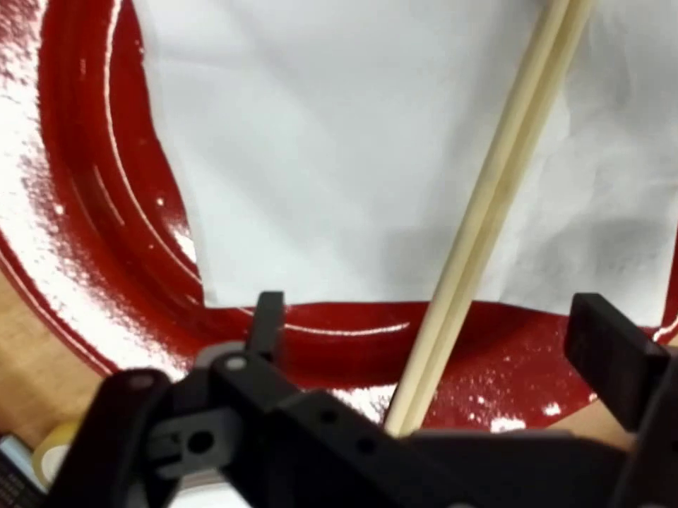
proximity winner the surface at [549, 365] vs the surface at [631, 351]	The surface at [631, 351].
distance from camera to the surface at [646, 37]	14.0cm.
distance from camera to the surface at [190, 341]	20.5cm.
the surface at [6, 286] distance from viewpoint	22.3cm.
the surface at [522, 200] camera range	17.5cm.
